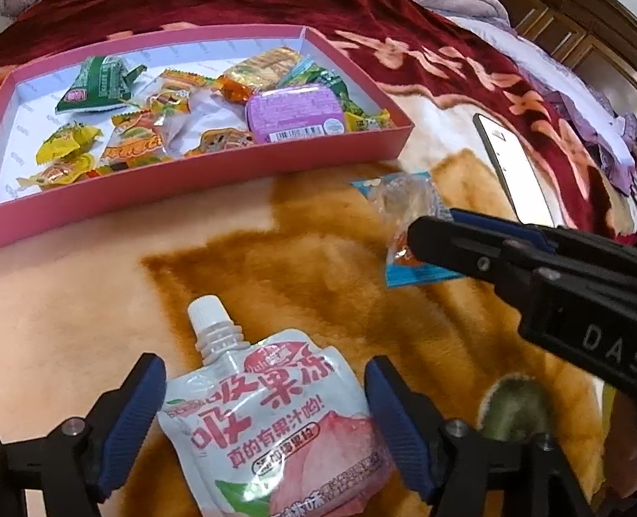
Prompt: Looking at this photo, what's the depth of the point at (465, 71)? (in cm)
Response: 45.2cm

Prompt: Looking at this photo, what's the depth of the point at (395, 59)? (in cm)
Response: 36.6cm

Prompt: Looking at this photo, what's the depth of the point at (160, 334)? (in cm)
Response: 12.8cm

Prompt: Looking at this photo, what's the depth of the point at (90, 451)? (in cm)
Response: 5.5cm

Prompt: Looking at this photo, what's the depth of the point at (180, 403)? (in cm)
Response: 9.5cm

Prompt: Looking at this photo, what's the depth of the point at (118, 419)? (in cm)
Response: 6.6cm

